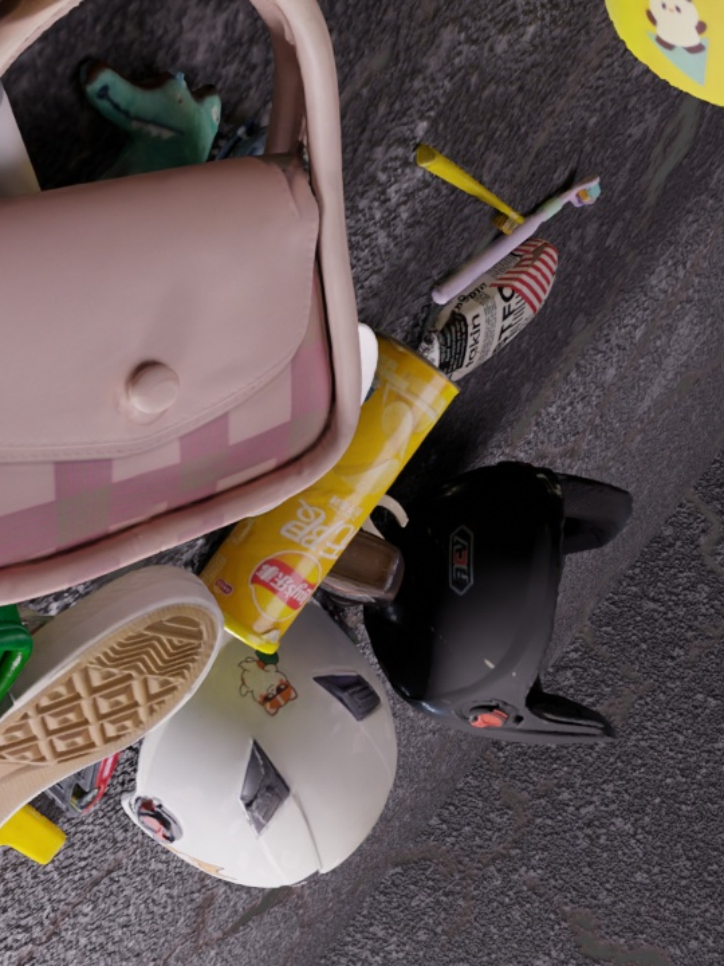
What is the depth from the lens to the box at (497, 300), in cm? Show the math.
Opposite edges: (421, 354), (557, 250)
Real size across the view ≈ 12.5 cm
Apparent size = √((557 - 421)² + (354 - 250)²) = 171 px
Focal length ≈ 1230 px
Depth = focal length · real size / apparent size = 1230 · 12.5 / 171 = 89.9 cm
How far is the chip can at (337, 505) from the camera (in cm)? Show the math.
Opposite edges: (421, 354), (227, 630)
Real size across the view ≈ 21.9 cm
Apparent size = √((421 - 227)² + (630 - 354)²) = 337 px
Depth = focal length · real size / apparent size = 1230 · 21.9 / 337 = 79.9 cm
